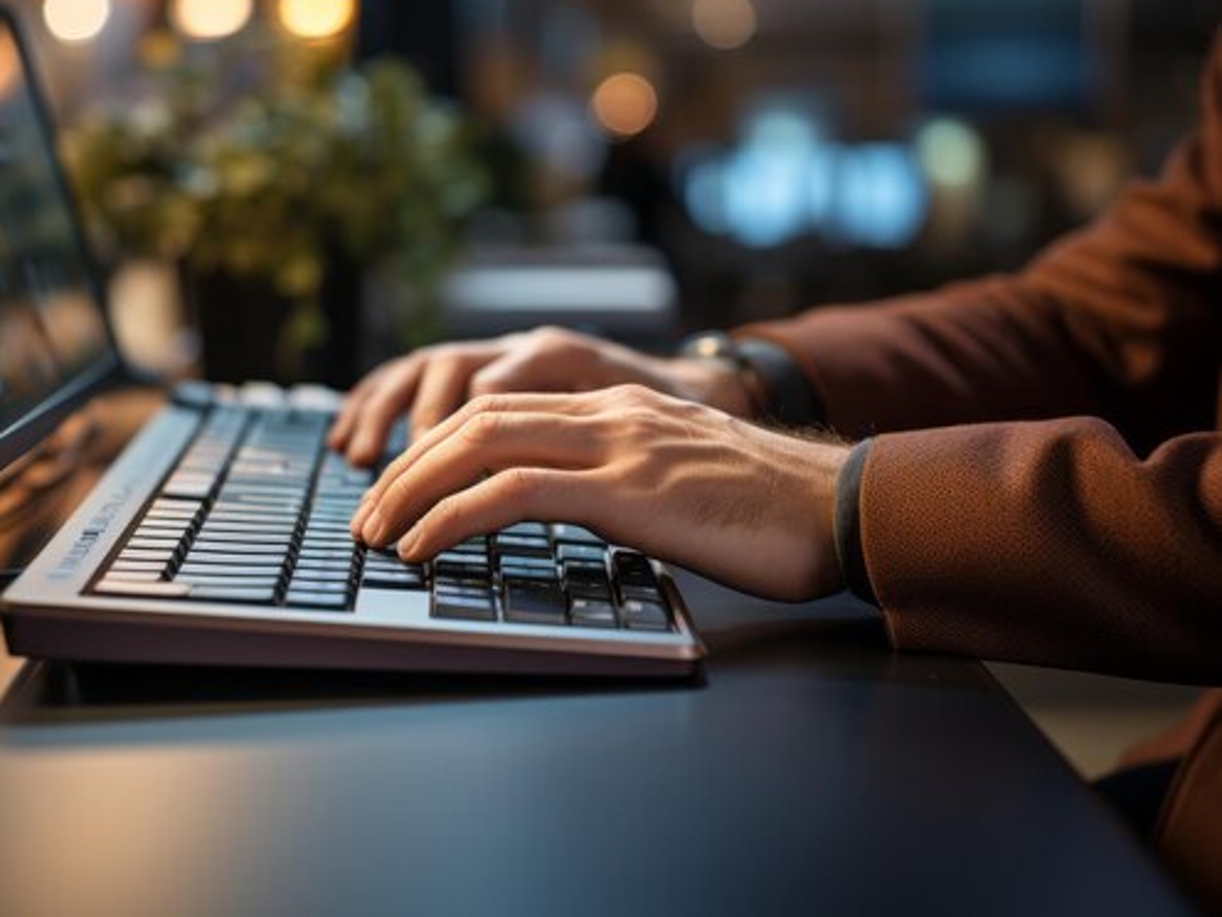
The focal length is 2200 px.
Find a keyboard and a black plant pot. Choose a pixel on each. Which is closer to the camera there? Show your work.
Keyboard: at (301, 573), depth ~ 86.2 cm
Black plant pot: at (264, 326), depth ~ 170.7 cm
Depths: 86.2 < 170.7
Answer: keyboard
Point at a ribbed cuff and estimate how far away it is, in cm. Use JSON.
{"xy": [853, 526], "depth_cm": 87.6}
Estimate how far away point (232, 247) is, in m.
1.698
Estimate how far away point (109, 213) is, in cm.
176.2
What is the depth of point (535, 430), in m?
0.915
